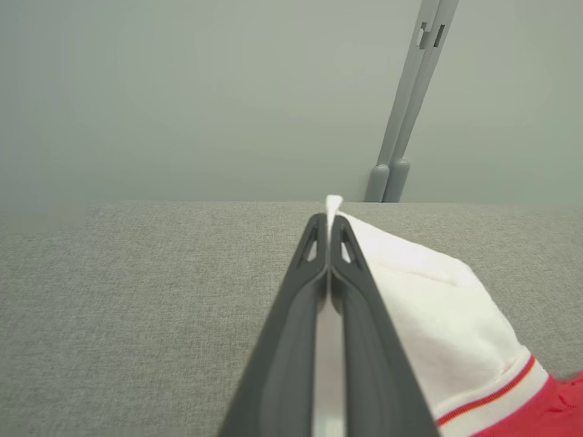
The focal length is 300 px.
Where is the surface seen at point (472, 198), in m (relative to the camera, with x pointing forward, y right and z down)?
(0.691, 0.449, -0.051)

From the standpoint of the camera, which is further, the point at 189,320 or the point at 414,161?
the point at 414,161

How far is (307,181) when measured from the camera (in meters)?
0.58

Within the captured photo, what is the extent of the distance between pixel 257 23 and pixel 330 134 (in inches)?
8.09

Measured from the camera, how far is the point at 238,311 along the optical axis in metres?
0.19

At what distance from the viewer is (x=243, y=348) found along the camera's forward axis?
169mm

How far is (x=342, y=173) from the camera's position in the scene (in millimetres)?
577

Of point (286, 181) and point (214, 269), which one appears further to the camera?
point (286, 181)

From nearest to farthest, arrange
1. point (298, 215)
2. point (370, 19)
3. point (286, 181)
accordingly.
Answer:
point (298, 215)
point (370, 19)
point (286, 181)

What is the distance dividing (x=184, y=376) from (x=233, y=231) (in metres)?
0.11

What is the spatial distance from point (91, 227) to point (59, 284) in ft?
0.18

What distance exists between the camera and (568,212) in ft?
1.03

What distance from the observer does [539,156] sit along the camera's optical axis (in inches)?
24.80

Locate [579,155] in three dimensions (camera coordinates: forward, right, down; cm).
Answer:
(64.4, 70.9, -15.6)

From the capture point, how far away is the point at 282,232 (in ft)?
0.82

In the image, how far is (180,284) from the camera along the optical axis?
7.88 inches

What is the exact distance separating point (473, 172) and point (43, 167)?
830mm
